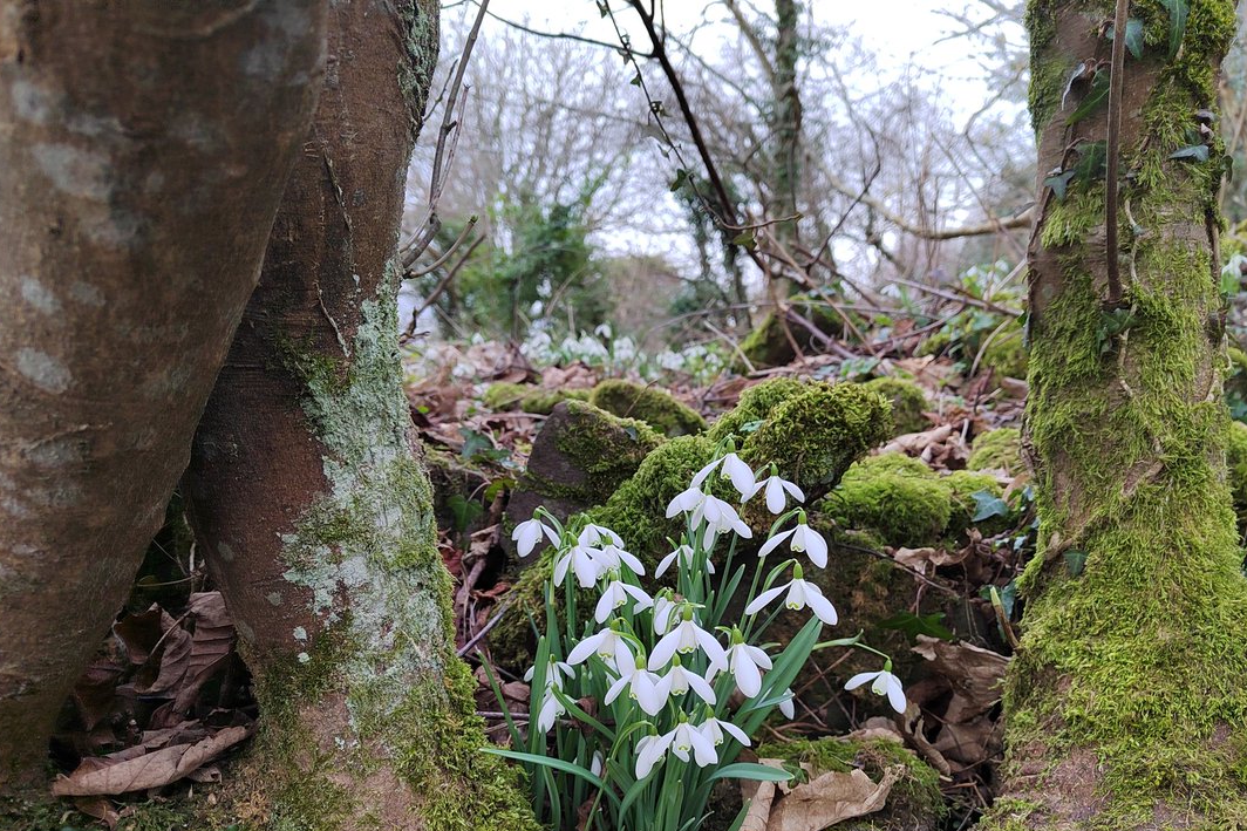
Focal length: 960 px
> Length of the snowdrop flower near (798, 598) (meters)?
about 0.036 meters
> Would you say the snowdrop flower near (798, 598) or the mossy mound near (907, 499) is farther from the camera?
the mossy mound
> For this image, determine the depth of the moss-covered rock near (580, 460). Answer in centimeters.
about 70.4 centimeters
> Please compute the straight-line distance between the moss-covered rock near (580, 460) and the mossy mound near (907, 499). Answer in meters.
about 0.241 meters
